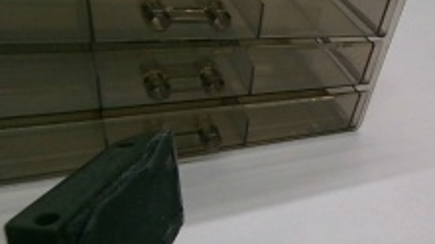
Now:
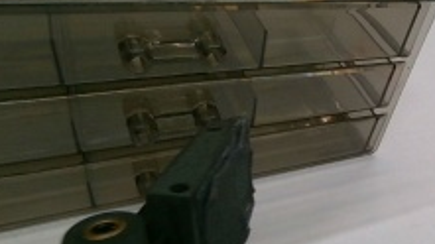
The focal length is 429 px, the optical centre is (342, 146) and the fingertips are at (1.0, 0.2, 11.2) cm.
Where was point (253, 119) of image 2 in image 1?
[251, 86]
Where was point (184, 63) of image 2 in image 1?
[196, 25]
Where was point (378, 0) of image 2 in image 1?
out of view
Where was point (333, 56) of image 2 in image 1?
[320, 31]
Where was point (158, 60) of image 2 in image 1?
[175, 20]
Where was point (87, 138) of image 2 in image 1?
[108, 94]
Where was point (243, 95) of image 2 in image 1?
[241, 63]
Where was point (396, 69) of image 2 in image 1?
[375, 48]
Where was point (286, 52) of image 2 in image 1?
[280, 25]
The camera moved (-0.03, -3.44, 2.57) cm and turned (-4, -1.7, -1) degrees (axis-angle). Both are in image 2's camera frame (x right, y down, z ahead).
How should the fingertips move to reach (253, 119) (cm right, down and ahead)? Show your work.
Same point in image 1: (251, 86)
Lens distortion: small
With the camera's turn undone = (251, 86) rotated by (4, 1.7, 1) degrees = (265, 54)
Shift in y = 54 − 119 = -65 px
Pixels from centre = 54 − 146 = -92 px
Depth = (focal length × move down − pixels from centre × move ahead) ÷ shift = (429 × (-3.44) − (-92) × 2.57) ÷ (-65) = (-1475.76 − (-236.44)) ÷ (-65) = -1239.32 ÷ (-65) = 19.1 cm
Right of the camera = (x − centre x) × depth ÷ focal length = (253 − 342) × 19.1 ÷ 429 = -4.0 cm
Down from the camera = (y − centre y) × depth ÷ focal length = (119 − 146) × 19.1 ÷ 429 = -1.2 cm
From the fingertips = (right, down, depth) − fingertips = (-4.0, -1.2, 19.1) − (1.0, 0.2, 11.2) = (-5.0, -1.4, 7.9) cm
Would closing now pinch that exact spot? no
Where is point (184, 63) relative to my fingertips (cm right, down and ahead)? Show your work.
Same point in image 1: (196, 25)
Lens distortion: small
With the camera's turn undone = (196, 25) rotated by (4, 1.7, 1) degrees = (209, -9)
Shift in y = -9 − 63 = -72 px
Pixels from centre = -9 − 146 = -155 px
Depth = (focal length × move down − pixels from centre × move ahead) ÷ shift = (429 × (-3.44) − (-155) × 2.57) ÷ (-72) = (-1475.76 − (-398.35)) ÷ (-72) = -1077.41 ÷ (-72) = 15.0 cm
Right of the camera = (x − centre x) × depth ÷ focal length = (184 − 342) × 15.0 ÷ 429 = -5.5 cm
Down from the camera = (y − centre y) × depth ÷ focal length = (63 − 146) × 15.0 ÷ 429 = -2.9 cm
From the fingertips = (right, down, depth) − fingertips = (-5.5, -2.9, 15.0) − (1.0, 0.2, 11.2) = (-6.5, -3.1, 3.8) cm
Would closing now pinch that exact spot? no
